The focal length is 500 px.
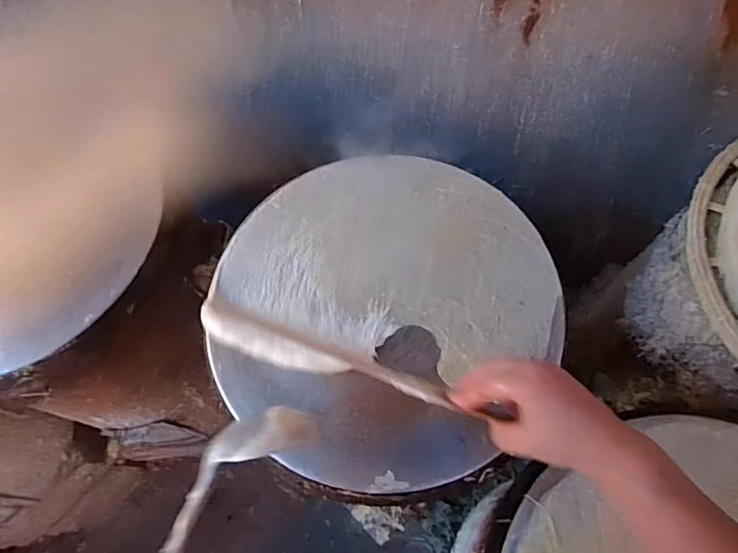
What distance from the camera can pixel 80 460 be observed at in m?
1.008

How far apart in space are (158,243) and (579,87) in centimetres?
70.9

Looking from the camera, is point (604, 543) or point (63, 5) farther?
point (63, 5)

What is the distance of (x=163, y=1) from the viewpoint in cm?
70.3

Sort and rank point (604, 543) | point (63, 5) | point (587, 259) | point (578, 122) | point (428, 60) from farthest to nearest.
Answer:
point (587, 259) > point (578, 122) > point (428, 60) > point (63, 5) > point (604, 543)

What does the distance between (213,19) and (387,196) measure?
408mm

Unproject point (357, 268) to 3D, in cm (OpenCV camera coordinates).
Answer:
(-1.3, -0.9, 54.9)

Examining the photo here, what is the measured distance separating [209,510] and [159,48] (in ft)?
3.722

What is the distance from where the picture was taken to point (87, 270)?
1.837ft

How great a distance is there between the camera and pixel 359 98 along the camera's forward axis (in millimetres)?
873

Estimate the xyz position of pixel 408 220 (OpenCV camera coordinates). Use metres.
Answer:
(0.046, -0.064, 0.571)

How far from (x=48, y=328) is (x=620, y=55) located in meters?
0.874

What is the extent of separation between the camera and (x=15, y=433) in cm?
86.7

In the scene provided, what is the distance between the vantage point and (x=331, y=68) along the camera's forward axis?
0.822 metres

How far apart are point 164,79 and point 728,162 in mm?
811

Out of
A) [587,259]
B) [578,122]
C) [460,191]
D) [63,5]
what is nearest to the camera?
[460,191]

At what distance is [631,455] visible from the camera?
35.1 centimetres

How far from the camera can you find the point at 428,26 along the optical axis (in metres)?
0.758

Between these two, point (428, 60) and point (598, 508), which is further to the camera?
point (428, 60)

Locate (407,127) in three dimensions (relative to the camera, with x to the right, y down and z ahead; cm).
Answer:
(7.2, -28.0, 93.3)

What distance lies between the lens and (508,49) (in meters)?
0.793

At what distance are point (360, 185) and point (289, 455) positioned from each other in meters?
0.311

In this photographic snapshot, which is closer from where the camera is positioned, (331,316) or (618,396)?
(331,316)
